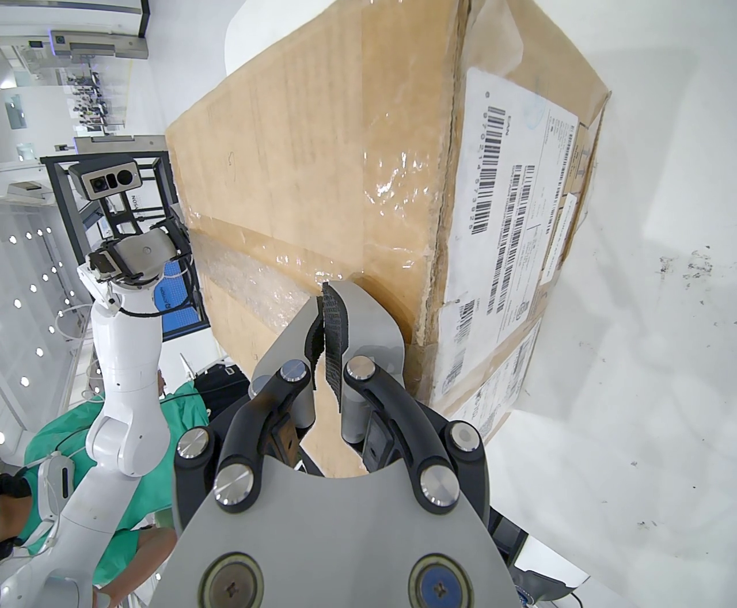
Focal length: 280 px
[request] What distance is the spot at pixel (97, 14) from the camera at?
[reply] about 276.7cm
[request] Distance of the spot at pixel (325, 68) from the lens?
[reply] about 8.0cm
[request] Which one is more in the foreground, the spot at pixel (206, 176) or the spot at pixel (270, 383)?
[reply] the spot at pixel (270, 383)
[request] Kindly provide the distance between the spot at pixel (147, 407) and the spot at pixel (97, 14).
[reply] about 489.1cm
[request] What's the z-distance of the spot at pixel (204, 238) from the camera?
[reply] about 25.4cm
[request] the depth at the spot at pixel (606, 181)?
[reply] about 14.9cm
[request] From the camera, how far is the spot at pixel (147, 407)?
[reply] about 46.6cm
